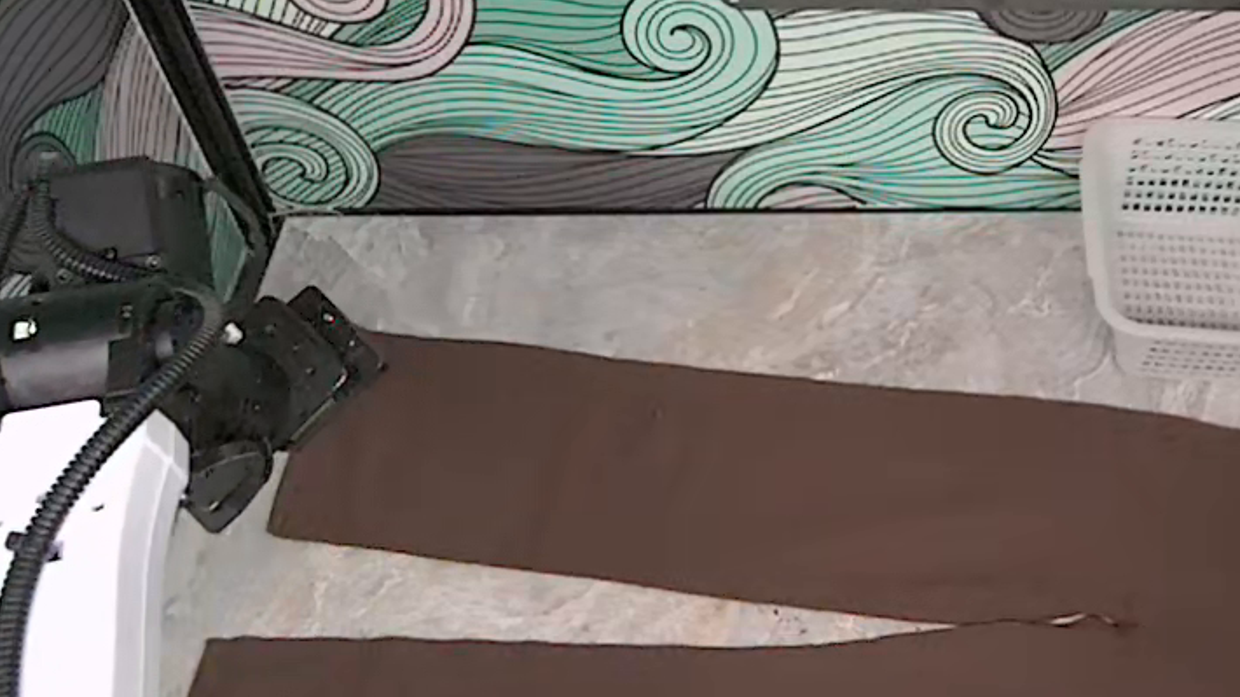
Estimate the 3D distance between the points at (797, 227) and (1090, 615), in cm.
48.5
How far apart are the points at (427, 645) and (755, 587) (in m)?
0.248
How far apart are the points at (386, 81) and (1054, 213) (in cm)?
65.2
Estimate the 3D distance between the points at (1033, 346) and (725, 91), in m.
0.372
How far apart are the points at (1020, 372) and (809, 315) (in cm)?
20.0
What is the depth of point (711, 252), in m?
1.230
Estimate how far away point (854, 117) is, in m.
1.217
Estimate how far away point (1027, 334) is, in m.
1.158
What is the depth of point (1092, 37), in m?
1.157
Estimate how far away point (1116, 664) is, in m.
0.926
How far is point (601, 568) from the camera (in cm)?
98.9
